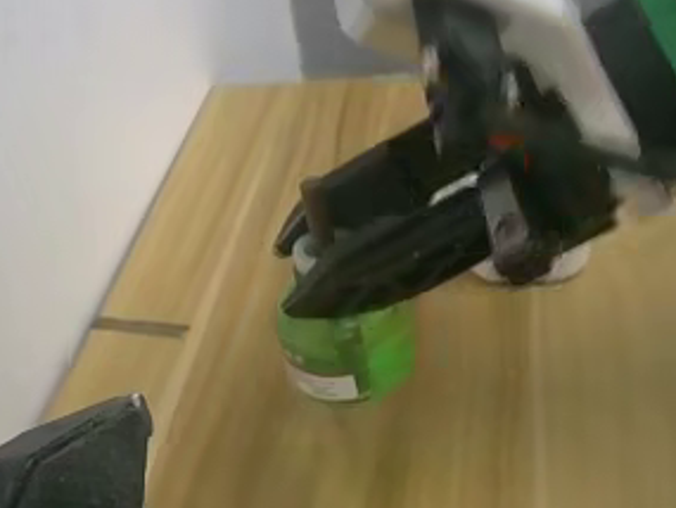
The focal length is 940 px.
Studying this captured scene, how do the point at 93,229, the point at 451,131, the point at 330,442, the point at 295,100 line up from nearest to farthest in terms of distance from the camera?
the point at 451,131
the point at 330,442
the point at 93,229
the point at 295,100

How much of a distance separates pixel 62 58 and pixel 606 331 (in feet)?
0.77

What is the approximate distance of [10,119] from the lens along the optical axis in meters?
0.34

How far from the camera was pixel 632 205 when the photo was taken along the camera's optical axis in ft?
0.83

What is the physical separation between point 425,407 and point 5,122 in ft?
0.58

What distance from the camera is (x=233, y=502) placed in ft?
0.96

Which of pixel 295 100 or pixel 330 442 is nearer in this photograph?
pixel 330 442

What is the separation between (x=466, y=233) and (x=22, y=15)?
0.609 ft

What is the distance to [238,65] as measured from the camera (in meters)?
0.58

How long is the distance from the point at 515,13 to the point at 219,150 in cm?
30.0

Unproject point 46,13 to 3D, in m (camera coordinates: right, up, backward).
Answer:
(-0.109, 0.089, -0.360)

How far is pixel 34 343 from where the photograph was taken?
13.96 inches

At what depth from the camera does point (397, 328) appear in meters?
0.33

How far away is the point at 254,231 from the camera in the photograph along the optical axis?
431 millimetres

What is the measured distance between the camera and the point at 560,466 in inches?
11.60

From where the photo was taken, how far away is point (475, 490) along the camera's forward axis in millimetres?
289

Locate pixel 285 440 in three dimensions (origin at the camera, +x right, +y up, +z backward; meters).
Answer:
(-0.017, -0.064, -0.315)

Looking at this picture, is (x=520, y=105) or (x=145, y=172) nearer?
(x=520, y=105)

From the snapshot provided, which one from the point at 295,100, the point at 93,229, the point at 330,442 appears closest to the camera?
the point at 330,442

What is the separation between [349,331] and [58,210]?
134 mm

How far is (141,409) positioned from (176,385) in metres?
0.25

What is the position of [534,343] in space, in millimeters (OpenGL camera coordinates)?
(74, -34, -345)

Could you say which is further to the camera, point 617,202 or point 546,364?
point 546,364
